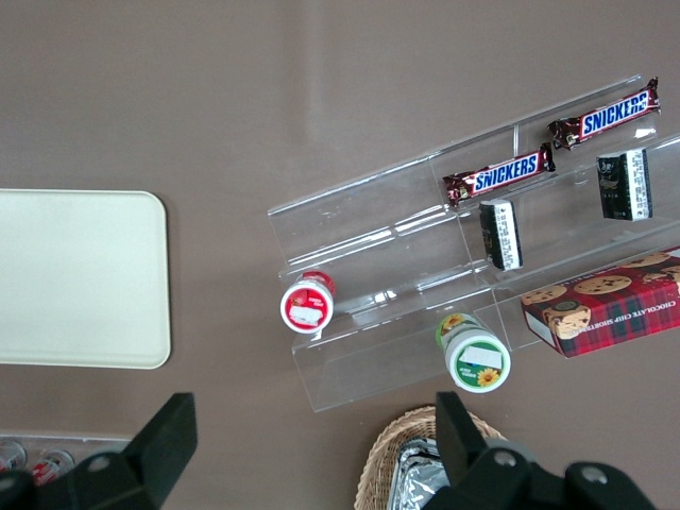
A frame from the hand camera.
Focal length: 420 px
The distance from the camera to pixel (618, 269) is 41.4 cm.
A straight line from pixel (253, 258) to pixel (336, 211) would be 13.4 cm long.
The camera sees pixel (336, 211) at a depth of 57.0 cm.
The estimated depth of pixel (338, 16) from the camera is 53.8 cm.
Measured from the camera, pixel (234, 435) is 62.9 cm away.
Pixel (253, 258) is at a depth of 59.0 cm.
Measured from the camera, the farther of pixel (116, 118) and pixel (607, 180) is pixel (116, 118).
